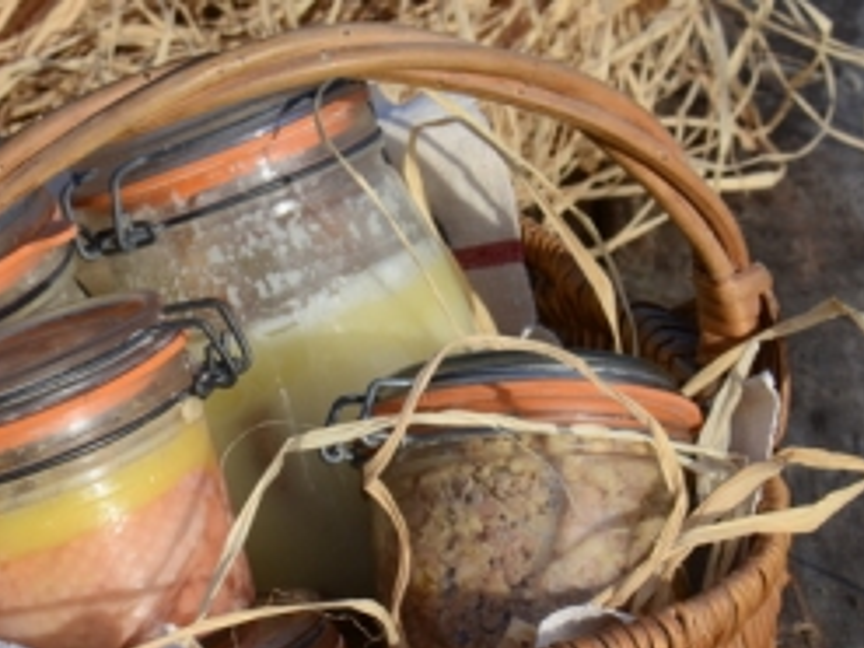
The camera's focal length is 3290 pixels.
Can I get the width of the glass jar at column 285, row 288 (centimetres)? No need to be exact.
approximately 12 centimetres
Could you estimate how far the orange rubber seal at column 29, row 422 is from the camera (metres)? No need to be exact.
approximately 0.96 metres
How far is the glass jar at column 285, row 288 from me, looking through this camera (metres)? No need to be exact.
approximately 1.06 metres
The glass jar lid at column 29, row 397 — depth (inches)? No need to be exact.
approximately 38 inches
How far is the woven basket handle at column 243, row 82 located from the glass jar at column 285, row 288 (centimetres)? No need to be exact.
approximately 13 centimetres
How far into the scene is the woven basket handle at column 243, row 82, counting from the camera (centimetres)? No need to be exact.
approximately 94 centimetres
